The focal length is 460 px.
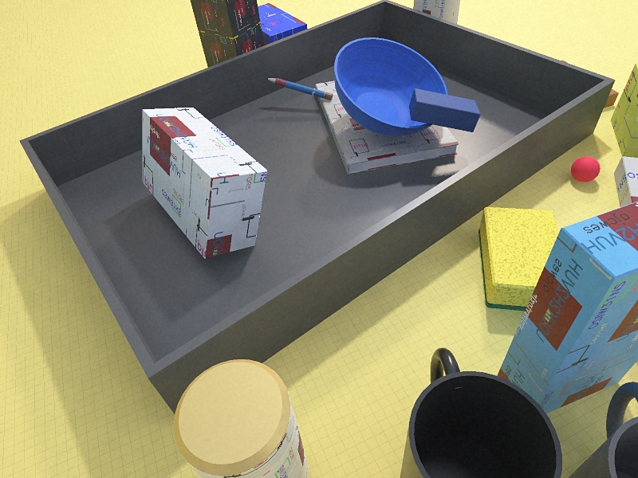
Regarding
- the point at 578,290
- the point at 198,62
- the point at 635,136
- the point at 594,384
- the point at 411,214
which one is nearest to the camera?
the point at 578,290

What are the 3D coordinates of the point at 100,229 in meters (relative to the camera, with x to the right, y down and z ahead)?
(-0.257, -0.011, 0.544)

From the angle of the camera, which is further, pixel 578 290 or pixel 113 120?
pixel 113 120

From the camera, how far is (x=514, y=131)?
61.5cm

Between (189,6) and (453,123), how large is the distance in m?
0.777

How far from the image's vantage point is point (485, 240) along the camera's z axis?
45.7 centimetres

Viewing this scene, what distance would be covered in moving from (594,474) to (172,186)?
43.6 cm

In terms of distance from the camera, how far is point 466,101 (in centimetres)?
54.9

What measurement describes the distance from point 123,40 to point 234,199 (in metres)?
0.685

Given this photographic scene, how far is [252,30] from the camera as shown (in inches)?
26.94

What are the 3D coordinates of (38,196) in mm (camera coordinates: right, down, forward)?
(-366, -56, 602)

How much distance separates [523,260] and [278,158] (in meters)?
0.334

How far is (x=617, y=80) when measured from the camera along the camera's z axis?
0.688 meters

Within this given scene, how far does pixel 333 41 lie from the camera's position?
0.755 meters

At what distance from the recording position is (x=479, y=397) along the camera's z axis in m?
0.302

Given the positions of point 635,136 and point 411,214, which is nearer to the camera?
point 411,214

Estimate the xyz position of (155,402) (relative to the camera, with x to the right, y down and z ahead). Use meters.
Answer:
(-0.139, 0.140, 0.393)

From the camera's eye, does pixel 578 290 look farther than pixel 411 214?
No

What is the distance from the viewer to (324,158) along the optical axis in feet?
1.991

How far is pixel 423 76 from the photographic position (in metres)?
0.620

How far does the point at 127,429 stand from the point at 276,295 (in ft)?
0.548

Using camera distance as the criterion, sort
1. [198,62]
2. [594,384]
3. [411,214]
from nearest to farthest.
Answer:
1. [594,384]
2. [411,214]
3. [198,62]

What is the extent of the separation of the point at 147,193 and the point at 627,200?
553 mm
